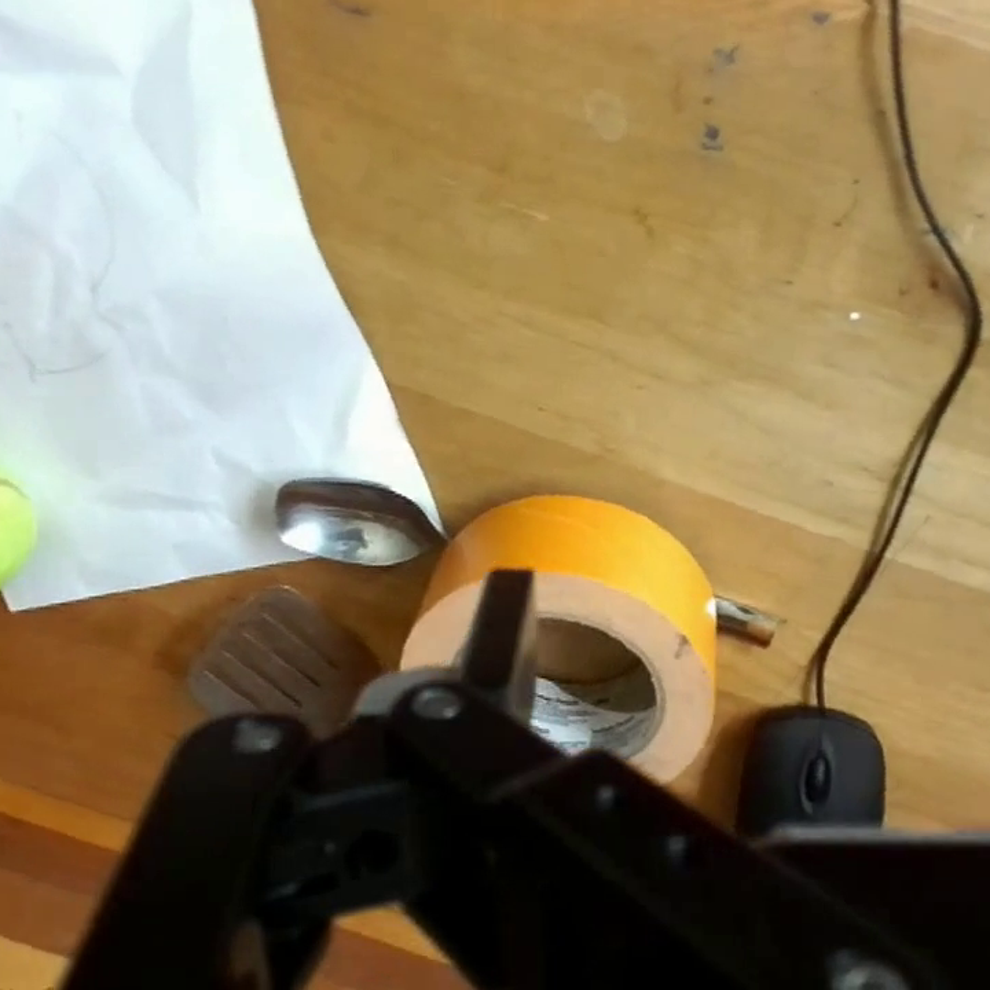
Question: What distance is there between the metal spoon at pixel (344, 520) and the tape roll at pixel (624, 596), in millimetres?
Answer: 128 millimeters

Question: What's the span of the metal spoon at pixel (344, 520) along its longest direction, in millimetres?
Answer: 65 millimeters

